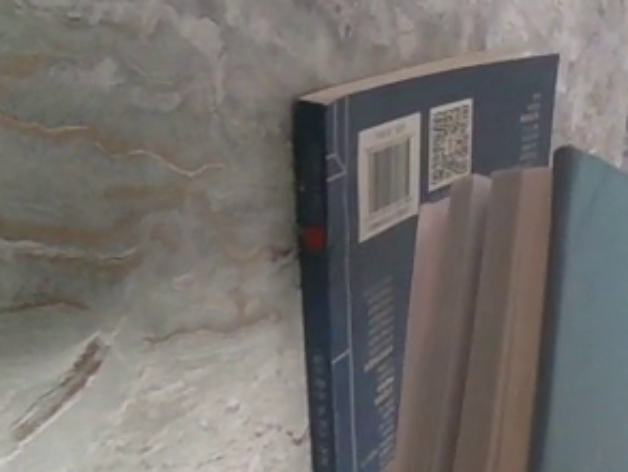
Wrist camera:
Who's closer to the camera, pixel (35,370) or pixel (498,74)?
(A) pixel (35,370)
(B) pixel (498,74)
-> A
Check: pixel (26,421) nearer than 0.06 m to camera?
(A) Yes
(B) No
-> B
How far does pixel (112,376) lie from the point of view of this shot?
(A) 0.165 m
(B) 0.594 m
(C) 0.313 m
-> A
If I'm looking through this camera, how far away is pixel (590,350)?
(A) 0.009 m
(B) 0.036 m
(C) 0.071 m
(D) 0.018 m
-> C
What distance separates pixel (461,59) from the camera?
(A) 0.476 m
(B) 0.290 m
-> B
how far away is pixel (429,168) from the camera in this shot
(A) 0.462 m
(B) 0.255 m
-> B
